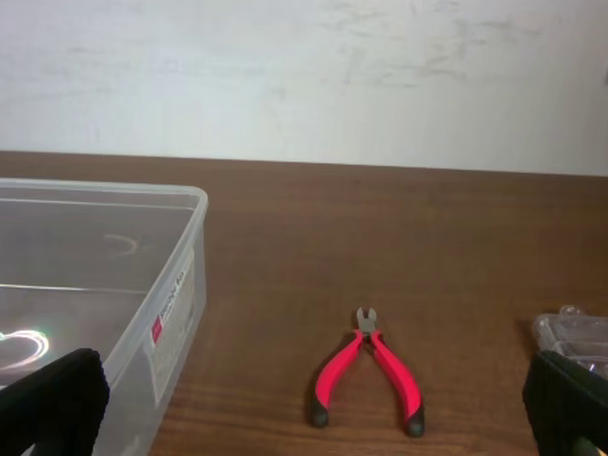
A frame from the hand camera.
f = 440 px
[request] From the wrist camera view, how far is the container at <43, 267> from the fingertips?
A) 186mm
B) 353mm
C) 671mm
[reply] B)
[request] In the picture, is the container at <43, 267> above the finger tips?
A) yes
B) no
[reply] A)
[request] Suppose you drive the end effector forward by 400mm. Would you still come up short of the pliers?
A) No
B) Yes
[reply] A)
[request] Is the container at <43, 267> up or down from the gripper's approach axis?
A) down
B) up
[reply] A)
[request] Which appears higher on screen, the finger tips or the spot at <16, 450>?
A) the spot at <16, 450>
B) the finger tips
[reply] B)
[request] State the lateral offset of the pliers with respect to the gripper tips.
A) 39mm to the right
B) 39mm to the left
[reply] A)
